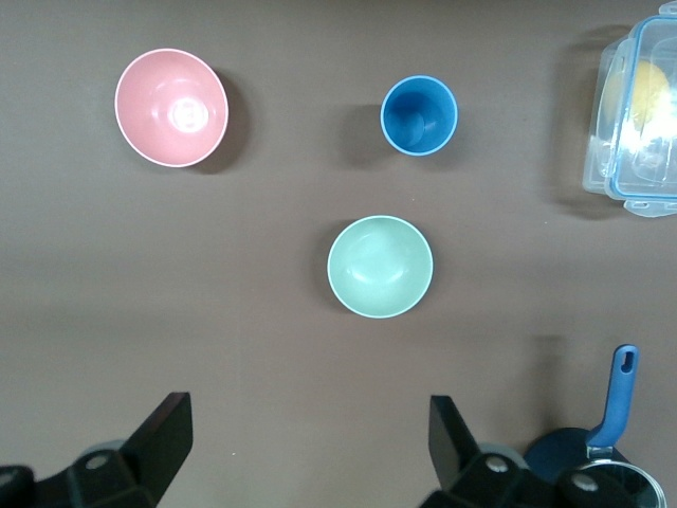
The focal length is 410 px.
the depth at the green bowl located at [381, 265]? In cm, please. About 57.4 centimetres.
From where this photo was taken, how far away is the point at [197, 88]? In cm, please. About 51.3 centimetres.
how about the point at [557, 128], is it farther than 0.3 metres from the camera Yes.
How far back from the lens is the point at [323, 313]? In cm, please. About 59.4 centimetres.
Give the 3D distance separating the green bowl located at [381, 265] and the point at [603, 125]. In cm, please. About 33.3 centimetres.
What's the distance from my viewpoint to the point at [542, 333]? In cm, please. About 60.0 centimetres.
